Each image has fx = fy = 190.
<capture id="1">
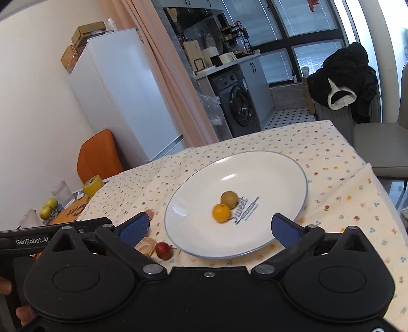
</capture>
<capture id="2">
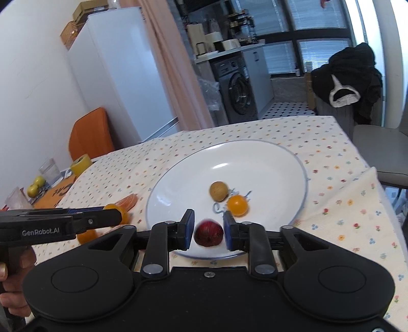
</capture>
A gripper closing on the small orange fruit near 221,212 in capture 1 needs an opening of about 2.7 centimetres.
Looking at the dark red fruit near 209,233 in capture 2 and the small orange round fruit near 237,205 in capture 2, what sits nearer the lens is the dark red fruit.
